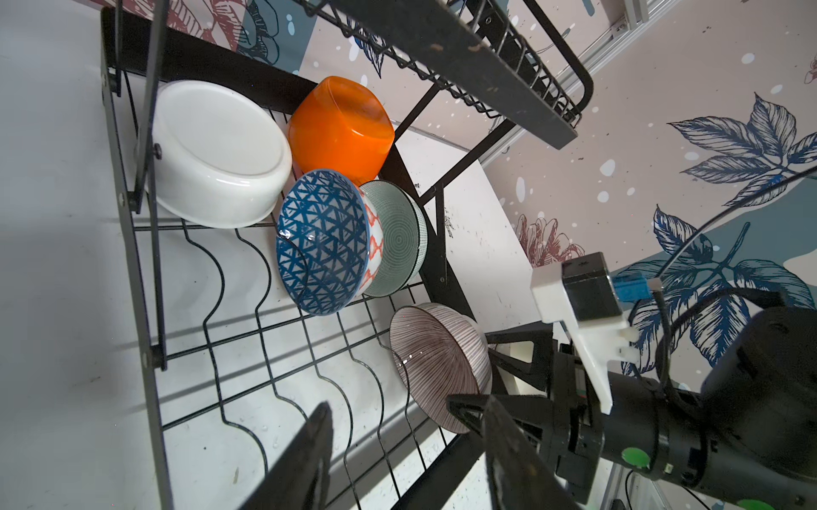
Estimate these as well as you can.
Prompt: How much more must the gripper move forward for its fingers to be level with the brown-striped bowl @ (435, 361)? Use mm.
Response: 156

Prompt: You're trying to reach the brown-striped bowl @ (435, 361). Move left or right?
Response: right

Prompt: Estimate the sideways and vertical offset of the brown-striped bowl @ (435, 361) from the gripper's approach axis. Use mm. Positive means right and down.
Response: [32, 145]

